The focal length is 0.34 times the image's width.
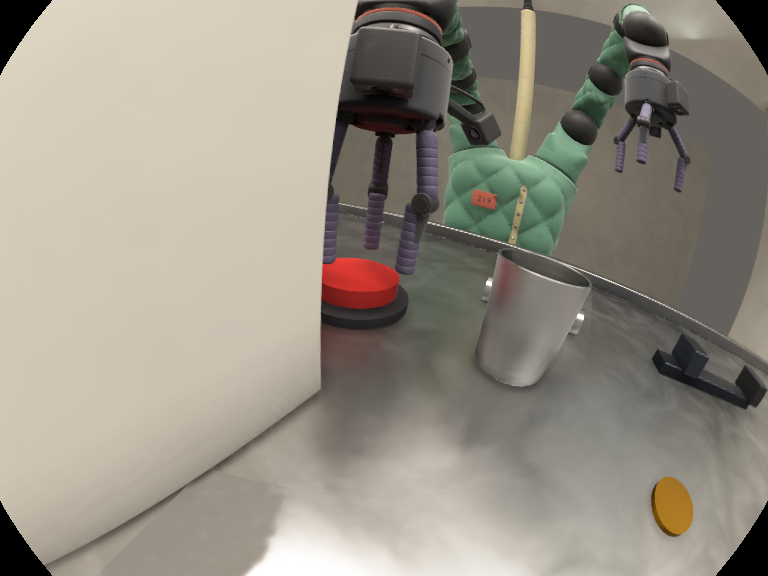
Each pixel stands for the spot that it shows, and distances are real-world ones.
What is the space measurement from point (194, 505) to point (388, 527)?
7.0cm

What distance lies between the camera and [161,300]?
0.047 metres

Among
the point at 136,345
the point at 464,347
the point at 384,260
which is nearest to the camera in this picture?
the point at 136,345

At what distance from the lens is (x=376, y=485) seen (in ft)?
0.264

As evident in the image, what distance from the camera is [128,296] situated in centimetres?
3.9

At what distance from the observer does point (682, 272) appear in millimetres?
2561

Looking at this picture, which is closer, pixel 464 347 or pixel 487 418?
pixel 487 418

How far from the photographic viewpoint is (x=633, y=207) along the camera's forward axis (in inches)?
115.41

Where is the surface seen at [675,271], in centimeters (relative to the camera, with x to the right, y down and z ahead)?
(525.3, -29.7, 265.8)

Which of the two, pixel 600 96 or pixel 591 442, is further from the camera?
pixel 600 96

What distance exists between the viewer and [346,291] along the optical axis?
0.176 metres

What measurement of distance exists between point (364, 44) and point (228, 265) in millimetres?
118

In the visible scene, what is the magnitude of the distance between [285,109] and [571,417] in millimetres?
193

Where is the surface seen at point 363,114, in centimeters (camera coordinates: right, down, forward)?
(-1.3, -10.7, 13.9)

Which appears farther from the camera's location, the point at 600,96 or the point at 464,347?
the point at 600,96

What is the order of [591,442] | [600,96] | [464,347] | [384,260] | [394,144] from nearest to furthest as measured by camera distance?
1. [591,442]
2. [464,347]
3. [384,260]
4. [600,96]
5. [394,144]

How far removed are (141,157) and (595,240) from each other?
5.153 metres

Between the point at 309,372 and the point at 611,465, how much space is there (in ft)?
0.540

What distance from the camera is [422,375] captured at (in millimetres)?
143

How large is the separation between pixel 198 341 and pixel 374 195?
177mm

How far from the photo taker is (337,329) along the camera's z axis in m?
0.175

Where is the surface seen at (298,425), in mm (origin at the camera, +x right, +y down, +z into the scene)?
(-37, 60, 101)

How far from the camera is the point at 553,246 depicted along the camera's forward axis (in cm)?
61.0
